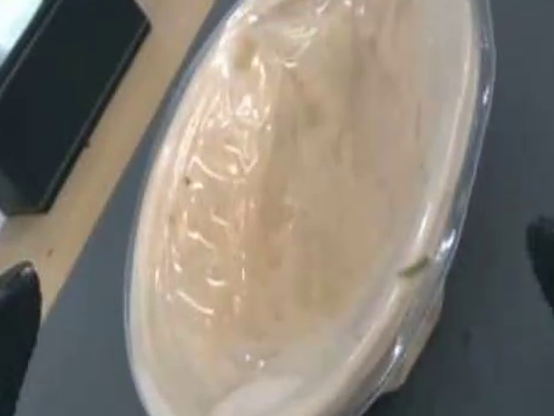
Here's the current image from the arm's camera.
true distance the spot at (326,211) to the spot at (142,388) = 0.09 m
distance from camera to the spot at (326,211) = 0.23 m
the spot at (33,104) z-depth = 0.56 m
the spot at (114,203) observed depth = 0.46 m
